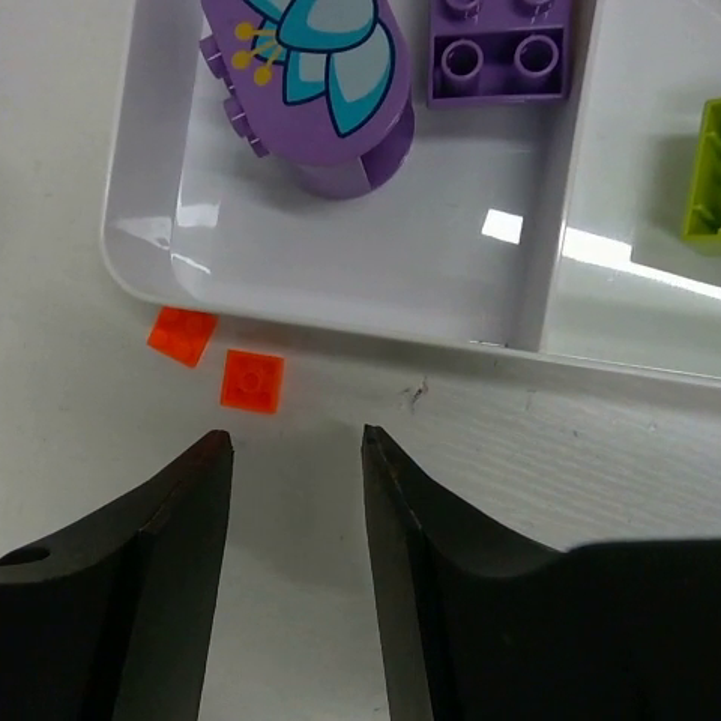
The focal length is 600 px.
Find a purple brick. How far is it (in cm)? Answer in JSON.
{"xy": [499, 51], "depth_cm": 13.6}
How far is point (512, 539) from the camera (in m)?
0.080
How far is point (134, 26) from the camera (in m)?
0.136
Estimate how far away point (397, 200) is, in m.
0.160
